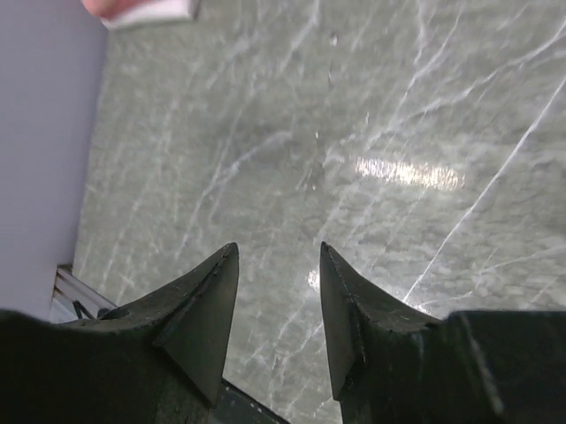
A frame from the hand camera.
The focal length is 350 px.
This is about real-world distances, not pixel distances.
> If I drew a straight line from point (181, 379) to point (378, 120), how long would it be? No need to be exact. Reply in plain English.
The estimated distance from point (378, 120) to point (181, 379) is 309 mm.
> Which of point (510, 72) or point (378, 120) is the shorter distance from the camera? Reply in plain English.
Between point (510, 72) and point (378, 120), the one that comes first in depth is point (510, 72).
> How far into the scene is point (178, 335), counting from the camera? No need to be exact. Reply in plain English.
By my estimate, point (178, 335) is 72 mm from the camera.
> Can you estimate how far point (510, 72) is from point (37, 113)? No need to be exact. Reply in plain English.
Point (37, 113) and point (510, 72) are 732 mm apart.
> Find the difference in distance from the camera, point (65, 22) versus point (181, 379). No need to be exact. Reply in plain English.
The range offset of point (65, 22) beyond point (181, 379) is 562 mm.
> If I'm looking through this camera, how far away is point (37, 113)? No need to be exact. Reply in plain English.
Point (37, 113) lies at roughly 628 mm from the camera.
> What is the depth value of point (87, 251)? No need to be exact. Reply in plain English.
The distance from the camera to point (87, 251) comes out to 650 mm.
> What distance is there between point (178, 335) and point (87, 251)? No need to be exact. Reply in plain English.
Measured point to point, point (178, 335) and point (87, 251) are 682 mm apart.
